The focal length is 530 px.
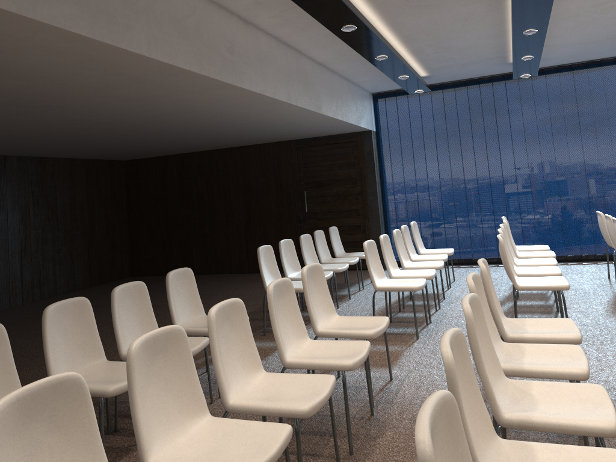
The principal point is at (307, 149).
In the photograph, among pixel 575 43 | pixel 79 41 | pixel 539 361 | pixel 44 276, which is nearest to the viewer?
pixel 539 361

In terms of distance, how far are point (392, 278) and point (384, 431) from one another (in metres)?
2.59

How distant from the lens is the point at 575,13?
581 cm

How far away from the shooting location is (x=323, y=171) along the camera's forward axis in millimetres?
9722

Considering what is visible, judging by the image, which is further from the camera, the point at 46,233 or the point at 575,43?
the point at 46,233

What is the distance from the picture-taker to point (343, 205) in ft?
31.2

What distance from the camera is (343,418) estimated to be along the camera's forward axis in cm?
332

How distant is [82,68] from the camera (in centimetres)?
382

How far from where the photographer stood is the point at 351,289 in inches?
300

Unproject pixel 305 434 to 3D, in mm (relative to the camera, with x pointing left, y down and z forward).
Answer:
(13, 1695, 3135)

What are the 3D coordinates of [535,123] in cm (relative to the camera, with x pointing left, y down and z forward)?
(-373, -44, 864)

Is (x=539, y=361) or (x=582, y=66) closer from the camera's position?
(x=539, y=361)

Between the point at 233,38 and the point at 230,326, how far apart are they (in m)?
2.88

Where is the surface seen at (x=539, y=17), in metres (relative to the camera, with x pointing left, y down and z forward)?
(-2.23, -1.27, 5.07)

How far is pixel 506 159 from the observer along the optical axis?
8.74 m

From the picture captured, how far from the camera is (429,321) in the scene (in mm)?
5430

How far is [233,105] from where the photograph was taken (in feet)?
19.1

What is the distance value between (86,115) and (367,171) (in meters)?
5.09

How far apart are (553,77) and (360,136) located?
10.8ft

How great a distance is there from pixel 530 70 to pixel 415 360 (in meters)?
4.91

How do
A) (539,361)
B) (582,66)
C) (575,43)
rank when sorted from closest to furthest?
(539,361) < (575,43) < (582,66)

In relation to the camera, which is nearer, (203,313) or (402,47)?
(203,313)

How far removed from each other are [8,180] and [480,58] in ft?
25.2
